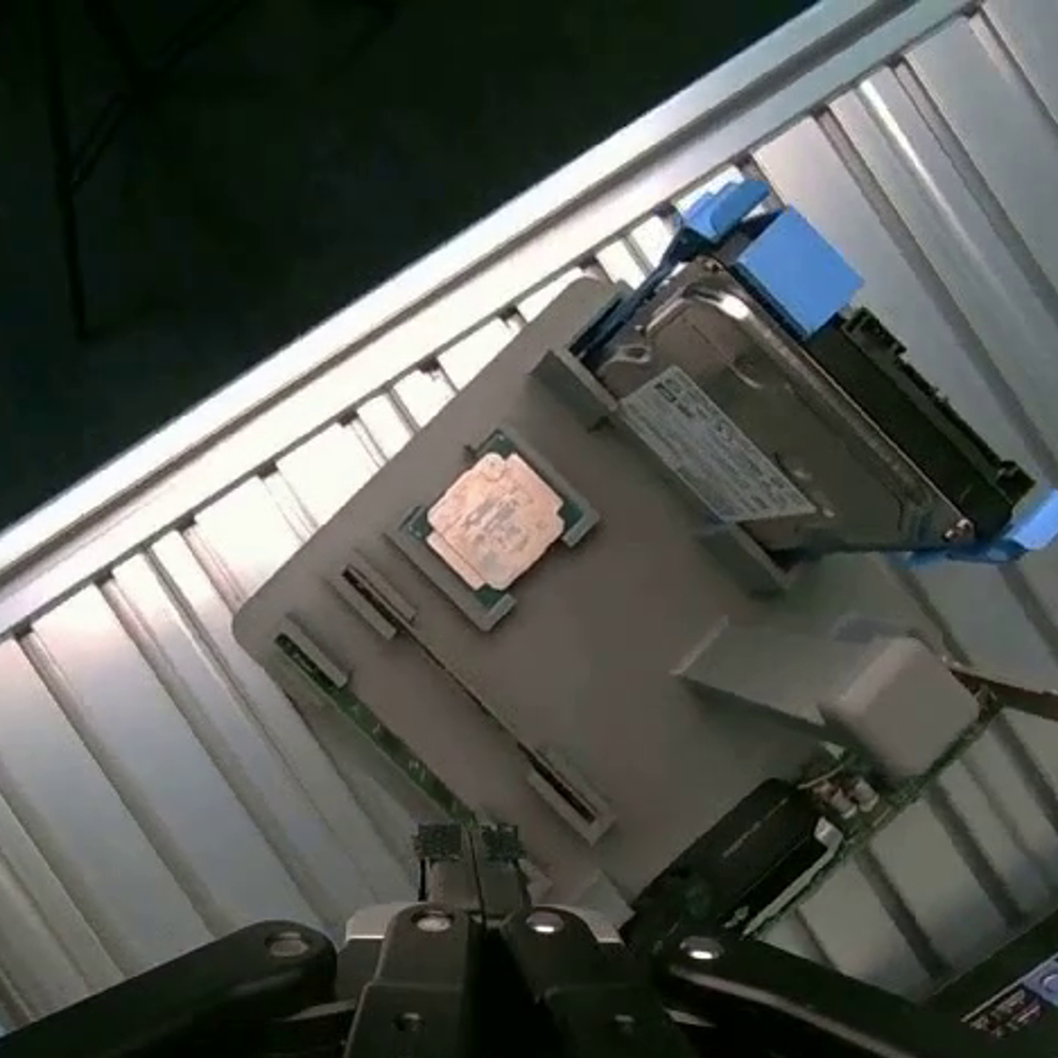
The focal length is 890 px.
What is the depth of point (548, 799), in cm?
34.0
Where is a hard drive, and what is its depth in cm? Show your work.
Pixel: (812, 441)
Edge pixels: (665, 287), (925, 548)
Apparent span = sqrt((925 - 665)^2 + (548 - 287)^2) = 368 px
Physical span: about 10.0 cm
Depth = focal length * physical span / apparent span = 890 * 10.0 / 368 = 24.2 cm
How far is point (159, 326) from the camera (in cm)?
119.4
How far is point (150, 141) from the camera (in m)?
1.198
